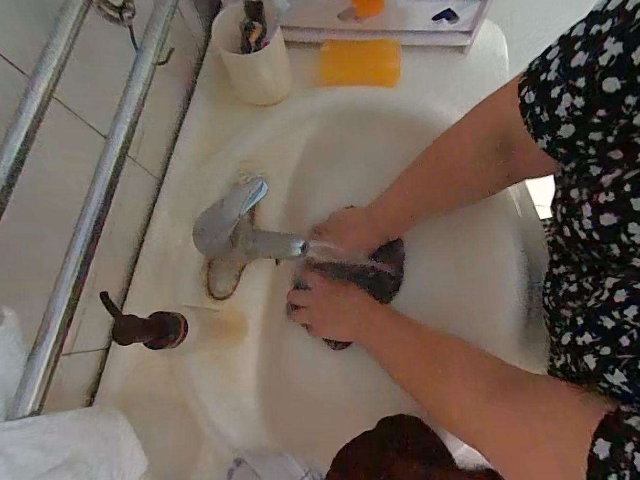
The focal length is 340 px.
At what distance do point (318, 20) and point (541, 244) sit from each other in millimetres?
390

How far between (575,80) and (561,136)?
4.0 centimetres

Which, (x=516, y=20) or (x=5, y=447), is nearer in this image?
(x=5, y=447)

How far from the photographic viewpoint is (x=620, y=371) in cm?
18.1

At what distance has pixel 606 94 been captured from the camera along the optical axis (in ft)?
0.676

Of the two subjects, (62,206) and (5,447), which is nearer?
(5,447)

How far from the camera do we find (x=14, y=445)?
6.27 inches

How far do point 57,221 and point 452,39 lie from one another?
51.0 cm

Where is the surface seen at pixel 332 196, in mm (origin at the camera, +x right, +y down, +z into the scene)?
(20, -68, 516)

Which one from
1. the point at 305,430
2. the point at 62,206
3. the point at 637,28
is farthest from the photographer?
the point at 305,430

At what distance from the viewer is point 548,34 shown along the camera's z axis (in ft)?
1.681

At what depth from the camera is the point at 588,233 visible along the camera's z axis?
0.793 ft

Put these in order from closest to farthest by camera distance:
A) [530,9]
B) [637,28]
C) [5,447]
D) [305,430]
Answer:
1. [5,447]
2. [637,28]
3. [305,430]
4. [530,9]

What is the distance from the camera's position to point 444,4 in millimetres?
402

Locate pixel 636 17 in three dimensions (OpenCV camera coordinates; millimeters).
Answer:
(187, -132, 182)

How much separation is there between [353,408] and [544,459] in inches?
9.94

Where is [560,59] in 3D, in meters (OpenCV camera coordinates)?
(0.174, -0.131, 0.227)

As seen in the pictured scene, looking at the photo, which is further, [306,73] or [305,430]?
[306,73]

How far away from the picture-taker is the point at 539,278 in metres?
0.355

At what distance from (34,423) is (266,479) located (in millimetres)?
207

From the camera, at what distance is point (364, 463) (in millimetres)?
345

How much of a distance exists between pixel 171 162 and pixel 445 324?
39.8 centimetres

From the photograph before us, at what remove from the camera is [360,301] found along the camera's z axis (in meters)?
0.451
